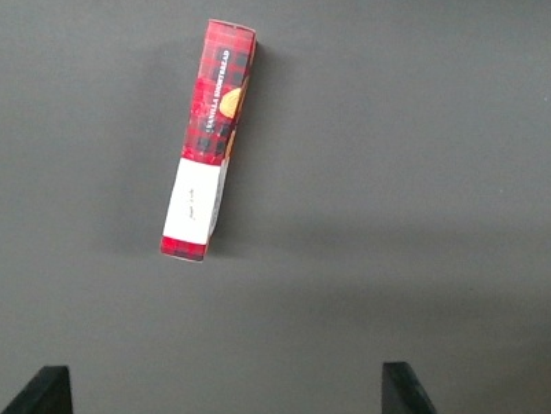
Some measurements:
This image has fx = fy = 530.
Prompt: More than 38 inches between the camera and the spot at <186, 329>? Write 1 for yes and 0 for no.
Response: 0

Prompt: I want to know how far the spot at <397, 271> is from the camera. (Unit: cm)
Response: Depth: 57.7 centimetres.

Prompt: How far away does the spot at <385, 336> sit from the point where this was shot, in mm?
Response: Roughly 591 millimetres from the viewpoint.

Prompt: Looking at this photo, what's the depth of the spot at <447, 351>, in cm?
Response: I'd estimate 59.9 centimetres.

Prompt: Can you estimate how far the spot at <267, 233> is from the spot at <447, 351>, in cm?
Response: Roughly 24.3 centimetres.

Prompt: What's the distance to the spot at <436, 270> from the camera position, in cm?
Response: 57.8 centimetres from the camera.

